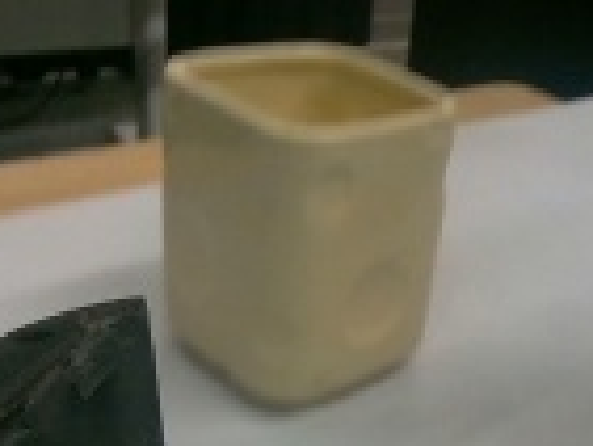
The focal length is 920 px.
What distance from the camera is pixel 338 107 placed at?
37.5 centimetres

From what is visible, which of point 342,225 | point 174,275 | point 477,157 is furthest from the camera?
point 477,157

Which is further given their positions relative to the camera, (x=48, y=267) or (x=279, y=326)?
(x=48, y=267)

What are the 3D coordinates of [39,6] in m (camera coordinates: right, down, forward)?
(-0.434, -0.379, 1.821)

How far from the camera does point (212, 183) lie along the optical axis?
32.2 cm

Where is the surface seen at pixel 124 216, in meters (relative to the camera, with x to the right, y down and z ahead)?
(-0.079, -0.002, 0.478)

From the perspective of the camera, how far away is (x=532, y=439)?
332mm

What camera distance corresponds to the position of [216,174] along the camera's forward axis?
31.8cm

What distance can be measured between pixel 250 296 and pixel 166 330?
0.074 metres

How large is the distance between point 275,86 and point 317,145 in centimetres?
8.3

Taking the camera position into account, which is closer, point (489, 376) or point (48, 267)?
point (489, 376)

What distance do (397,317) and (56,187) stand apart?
257mm

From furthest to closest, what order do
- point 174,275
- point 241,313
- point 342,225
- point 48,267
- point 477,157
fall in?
point 477,157
point 48,267
point 174,275
point 241,313
point 342,225

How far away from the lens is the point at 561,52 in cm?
146.7

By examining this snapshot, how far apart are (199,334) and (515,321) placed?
0.472 feet

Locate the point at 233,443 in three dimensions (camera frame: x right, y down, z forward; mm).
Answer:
(-21, 77, 326)

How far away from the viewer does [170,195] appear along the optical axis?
34.6cm

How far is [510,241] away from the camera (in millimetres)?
483

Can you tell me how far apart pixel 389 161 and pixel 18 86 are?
2148 millimetres

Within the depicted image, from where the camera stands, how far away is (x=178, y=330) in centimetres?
36.9

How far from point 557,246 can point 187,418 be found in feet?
0.777

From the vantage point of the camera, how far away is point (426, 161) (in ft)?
1.054

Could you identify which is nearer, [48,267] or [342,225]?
[342,225]
